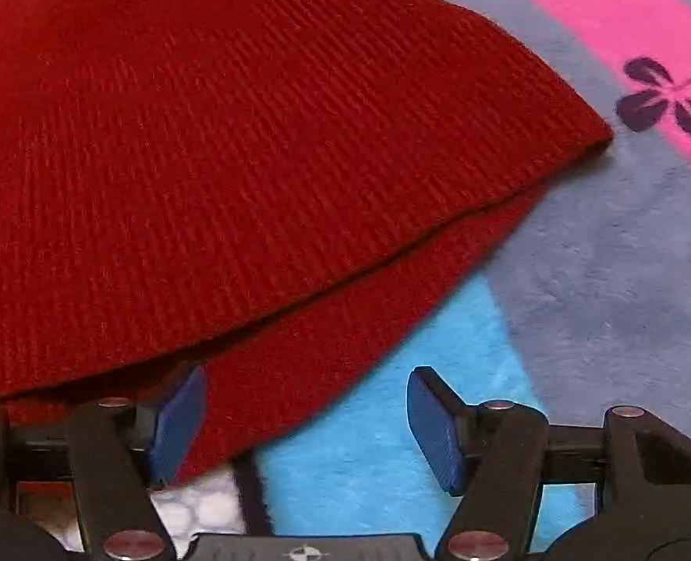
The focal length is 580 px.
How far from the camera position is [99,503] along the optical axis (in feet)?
0.215

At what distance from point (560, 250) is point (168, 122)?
0.607 feet

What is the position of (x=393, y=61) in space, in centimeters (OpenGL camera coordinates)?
(2.4, 10.3, -26.1)

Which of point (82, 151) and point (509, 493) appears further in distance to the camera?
point (82, 151)

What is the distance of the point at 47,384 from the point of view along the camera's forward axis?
18.6 cm

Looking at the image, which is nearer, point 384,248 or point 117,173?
point 384,248

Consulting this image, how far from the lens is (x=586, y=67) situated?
10.89 inches

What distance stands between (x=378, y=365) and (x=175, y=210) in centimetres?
10.4

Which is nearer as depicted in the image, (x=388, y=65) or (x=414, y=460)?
(x=414, y=460)

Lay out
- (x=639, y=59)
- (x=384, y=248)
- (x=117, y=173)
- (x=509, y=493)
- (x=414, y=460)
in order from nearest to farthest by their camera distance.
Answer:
(x=509, y=493)
(x=414, y=460)
(x=384, y=248)
(x=117, y=173)
(x=639, y=59)

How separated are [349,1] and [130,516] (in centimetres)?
28.2

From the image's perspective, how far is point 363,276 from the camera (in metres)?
0.216

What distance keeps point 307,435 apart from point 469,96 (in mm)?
159

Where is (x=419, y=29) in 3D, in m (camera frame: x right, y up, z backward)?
(0.038, 0.123, -0.267)

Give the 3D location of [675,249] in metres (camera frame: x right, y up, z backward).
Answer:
(0.137, 0.010, -0.214)

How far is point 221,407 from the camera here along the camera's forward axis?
0.639ft

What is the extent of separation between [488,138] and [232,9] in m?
0.164

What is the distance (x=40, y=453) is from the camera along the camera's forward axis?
0.081 metres

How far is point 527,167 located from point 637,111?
82 mm

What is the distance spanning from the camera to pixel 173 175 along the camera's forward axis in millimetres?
243

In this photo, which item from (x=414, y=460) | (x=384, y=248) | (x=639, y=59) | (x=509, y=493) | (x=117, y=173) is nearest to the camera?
(x=509, y=493)

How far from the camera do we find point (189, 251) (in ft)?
0.727

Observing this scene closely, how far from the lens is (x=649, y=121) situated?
251mm
